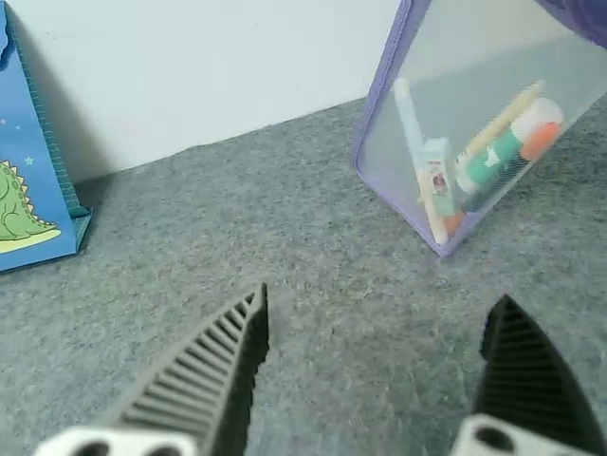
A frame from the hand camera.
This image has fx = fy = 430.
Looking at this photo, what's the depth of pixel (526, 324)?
approximately 112 millimeters
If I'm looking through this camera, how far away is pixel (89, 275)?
approximately 384 millimeters
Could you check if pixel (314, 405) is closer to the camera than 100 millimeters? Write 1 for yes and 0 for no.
0
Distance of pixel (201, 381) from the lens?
approximately 91 millimeters
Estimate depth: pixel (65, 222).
approximately 414 millimeters
